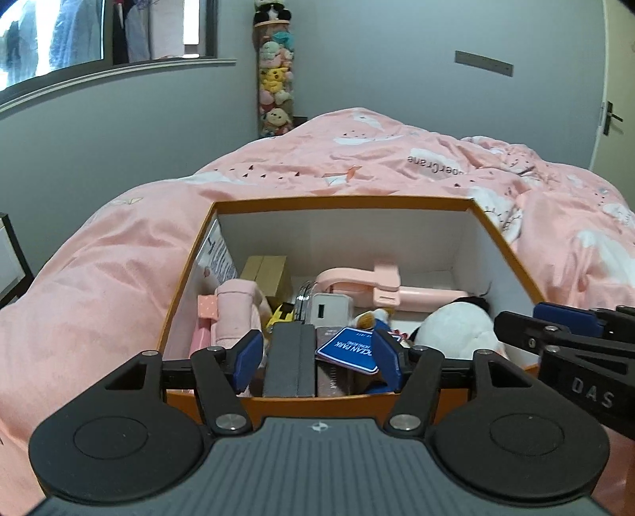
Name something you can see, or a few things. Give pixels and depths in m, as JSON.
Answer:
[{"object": "orange-rimmed cardboard box", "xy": [509, 256], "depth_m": 0.247}, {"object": "white charger block", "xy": [331, 308], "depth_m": 0.268}, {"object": "pink plastic folding stand", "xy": [381, 284], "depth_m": 0.307}, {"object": "dark grey flat case", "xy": [290, 357], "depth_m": 0.203}]

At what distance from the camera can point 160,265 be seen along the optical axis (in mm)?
260

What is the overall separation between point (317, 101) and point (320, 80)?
17.5 cm

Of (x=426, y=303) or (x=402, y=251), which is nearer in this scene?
(x=426, y=303)

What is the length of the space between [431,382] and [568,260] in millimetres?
303

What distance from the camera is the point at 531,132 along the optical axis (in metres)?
1.536

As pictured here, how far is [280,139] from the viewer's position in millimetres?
825

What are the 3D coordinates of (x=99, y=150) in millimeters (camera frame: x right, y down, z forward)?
(-1010, -528, 1001)

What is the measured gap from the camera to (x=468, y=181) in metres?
0.471

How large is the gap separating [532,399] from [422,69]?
2.199 m

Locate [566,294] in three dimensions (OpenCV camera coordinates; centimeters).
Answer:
(25.7, 3.0, 23.0)

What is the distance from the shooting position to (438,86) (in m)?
1.659

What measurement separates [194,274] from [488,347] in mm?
257

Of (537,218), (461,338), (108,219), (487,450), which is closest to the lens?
(487,450)

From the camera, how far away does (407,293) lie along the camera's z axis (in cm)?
31.6

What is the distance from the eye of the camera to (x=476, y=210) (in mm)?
301

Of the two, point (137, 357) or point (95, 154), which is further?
point (95, 154)

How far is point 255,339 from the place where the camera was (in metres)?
0.123
